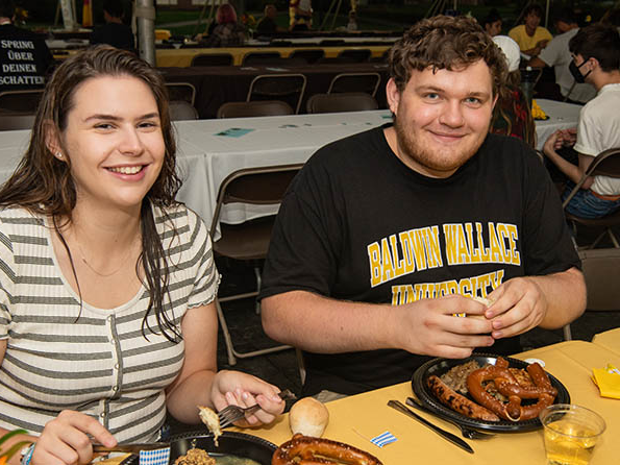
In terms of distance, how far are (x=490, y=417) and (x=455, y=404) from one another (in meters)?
0.07

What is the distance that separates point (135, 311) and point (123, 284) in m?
0.07

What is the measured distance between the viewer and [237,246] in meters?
3.24

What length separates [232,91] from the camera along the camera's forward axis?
6.30 m

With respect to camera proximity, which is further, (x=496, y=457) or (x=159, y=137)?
(x=159, y=137)

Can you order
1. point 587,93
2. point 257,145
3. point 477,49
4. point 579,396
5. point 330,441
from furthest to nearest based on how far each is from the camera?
point 587,93 → point 257,145 → point 477,49 → point 579,396 → point 330,441

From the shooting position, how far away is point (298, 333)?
61.9 inches

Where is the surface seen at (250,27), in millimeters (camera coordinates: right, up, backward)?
(-1280, 4411, -14066)

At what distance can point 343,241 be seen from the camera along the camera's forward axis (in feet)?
5.68

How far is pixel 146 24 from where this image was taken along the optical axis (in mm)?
5774

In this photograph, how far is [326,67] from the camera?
7.12 metres

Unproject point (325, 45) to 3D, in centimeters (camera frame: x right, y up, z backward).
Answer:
(27, 324, -1132)

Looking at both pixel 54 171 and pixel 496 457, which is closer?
pixel 496 457

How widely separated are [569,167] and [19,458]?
11.6 ft

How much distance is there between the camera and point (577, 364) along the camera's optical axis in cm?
150

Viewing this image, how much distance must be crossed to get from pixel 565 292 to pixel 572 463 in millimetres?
674

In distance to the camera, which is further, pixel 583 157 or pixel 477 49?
pixel 583 157

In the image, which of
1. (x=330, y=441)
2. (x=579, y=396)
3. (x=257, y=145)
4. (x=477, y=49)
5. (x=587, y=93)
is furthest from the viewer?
(x=587, y=93)

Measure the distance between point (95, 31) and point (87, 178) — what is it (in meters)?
5.50

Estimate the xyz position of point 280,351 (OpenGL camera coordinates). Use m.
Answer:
(-0.15, -0.60, -3.31)

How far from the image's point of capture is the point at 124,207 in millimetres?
1463

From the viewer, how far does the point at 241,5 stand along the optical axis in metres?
16.3

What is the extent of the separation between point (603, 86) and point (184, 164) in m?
2.59
